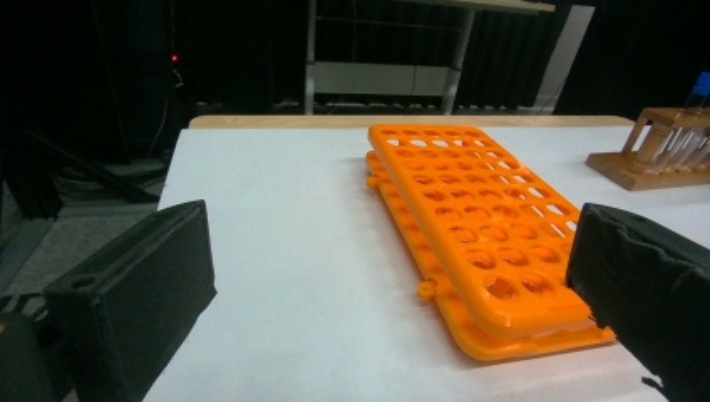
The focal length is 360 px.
(1) For the log: distance between the orange rack at <476, 226> and the spot at pixel <479, 267>, in inches?
Solution: 1.3
(2) Between the orange rack at <476, 226> and the spot at pixel <190, 109>, what's closest to the camera?
Solution: orange rack at <476, 226>
(3) Estimate the real-world distance between the spot at pixel <630, 208> and the spot at pixel <514, 386>. Answer in inches.
Solution: 11.1
(4) Depth to the spot at pixel <461, 359>, please. Answer in inches.
Solution: 8.3
